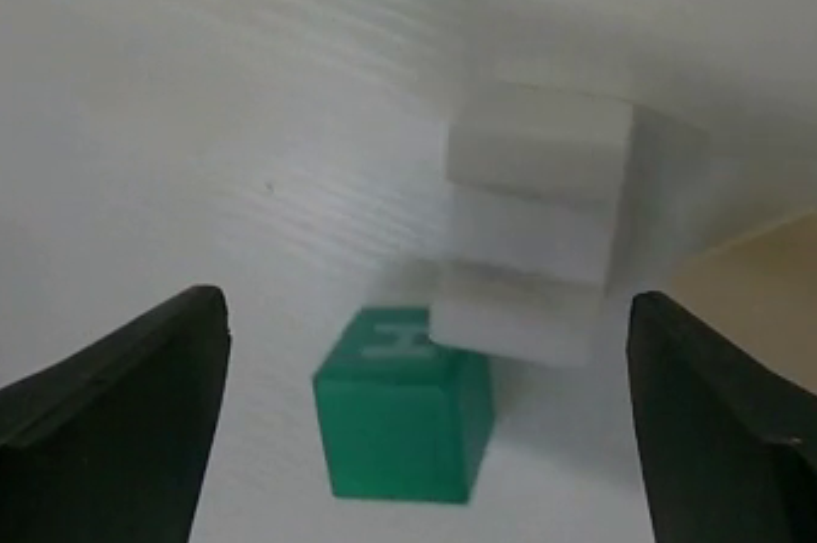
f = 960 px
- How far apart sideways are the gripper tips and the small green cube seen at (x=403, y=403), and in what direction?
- Left 5 millimetres.
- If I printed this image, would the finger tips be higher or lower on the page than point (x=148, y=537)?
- Higher.
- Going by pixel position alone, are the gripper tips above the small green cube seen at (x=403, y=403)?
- Yes.
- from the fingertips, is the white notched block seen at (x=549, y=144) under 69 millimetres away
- Yes.
